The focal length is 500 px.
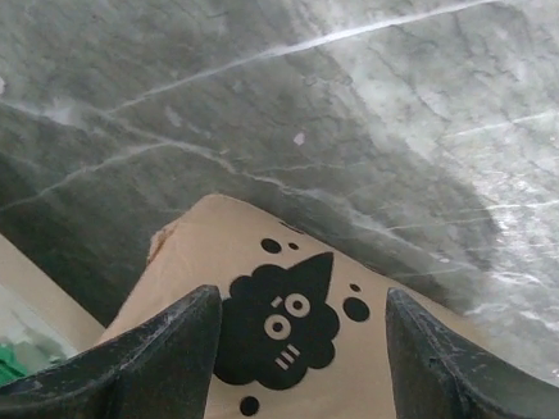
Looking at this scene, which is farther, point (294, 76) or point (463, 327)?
point (463, 327)

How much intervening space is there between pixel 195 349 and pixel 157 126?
122mm

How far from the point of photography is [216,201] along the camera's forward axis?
19.1 cm

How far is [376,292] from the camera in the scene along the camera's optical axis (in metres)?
0.18

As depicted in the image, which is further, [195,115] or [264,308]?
[195,115]

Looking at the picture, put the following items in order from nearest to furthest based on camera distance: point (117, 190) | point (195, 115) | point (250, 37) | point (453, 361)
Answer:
point (453, 361), point (250, 37), point (195, 115), point (117, 190)

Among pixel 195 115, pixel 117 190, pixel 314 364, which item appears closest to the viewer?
pixel 314 364

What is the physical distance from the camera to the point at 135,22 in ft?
0.65

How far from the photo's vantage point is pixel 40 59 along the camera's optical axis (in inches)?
8.71

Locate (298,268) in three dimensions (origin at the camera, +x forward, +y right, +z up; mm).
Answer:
(171, 7, -20)

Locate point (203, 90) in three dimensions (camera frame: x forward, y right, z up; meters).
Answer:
(0.203, -0.029, 0.046)

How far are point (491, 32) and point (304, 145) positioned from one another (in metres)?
0.08

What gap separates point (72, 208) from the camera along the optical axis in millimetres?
265

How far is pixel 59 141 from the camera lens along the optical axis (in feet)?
0.80

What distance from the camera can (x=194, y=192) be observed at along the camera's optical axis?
0.23m

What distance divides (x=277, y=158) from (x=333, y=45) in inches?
2.05

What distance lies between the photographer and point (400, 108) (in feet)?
0.59

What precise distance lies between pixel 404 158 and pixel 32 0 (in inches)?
6.16

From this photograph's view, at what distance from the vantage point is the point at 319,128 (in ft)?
0.64

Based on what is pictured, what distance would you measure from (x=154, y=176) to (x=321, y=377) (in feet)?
0.42

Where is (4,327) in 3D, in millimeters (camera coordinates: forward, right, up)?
(223, -118, -51)

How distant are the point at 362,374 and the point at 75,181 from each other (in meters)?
0.17

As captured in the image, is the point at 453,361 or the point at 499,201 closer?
the point at 453,361
